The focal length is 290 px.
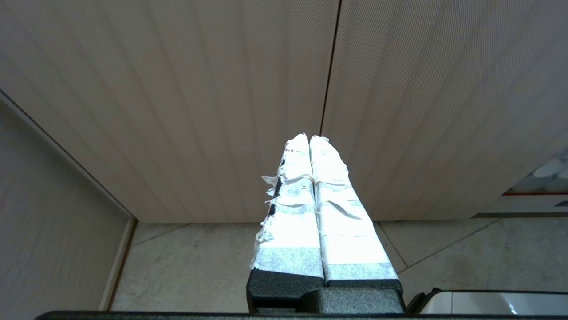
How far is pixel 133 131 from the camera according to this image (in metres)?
0.428

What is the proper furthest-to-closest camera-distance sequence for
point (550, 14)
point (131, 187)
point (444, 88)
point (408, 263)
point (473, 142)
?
point (408, 263), point (131, 187), point (473, 142), point (444, 88), point (550, 14)

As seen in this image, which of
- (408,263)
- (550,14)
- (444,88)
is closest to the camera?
(550,14)

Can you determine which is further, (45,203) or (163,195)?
(163,195)

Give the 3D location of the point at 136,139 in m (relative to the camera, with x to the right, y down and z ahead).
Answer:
(-0.230, -0.037, 0.444)

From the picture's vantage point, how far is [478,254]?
72.3 centimetres

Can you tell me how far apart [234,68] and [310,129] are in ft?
0.490

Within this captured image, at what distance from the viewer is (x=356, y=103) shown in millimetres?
388

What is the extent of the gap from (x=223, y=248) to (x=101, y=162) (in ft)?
1.172

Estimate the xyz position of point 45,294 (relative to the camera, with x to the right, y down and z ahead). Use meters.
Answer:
(-0.406, 0.222, 0.484)

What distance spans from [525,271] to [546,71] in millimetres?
584

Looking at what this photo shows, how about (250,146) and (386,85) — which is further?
(250,146)

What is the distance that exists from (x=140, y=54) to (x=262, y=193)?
1.153 ft

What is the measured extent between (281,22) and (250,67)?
0.216 ft

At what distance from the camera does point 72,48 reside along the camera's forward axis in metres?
0.312

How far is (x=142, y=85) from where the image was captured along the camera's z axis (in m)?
0.356

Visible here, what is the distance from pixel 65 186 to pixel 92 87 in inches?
10.65

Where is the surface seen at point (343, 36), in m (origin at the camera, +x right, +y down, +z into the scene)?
(0.062, -0.135, 0.305)

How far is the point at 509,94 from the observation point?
37.4 cm

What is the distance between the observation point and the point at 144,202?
0.619 meters

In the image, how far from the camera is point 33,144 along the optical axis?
457mm

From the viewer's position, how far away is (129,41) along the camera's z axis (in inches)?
12.08
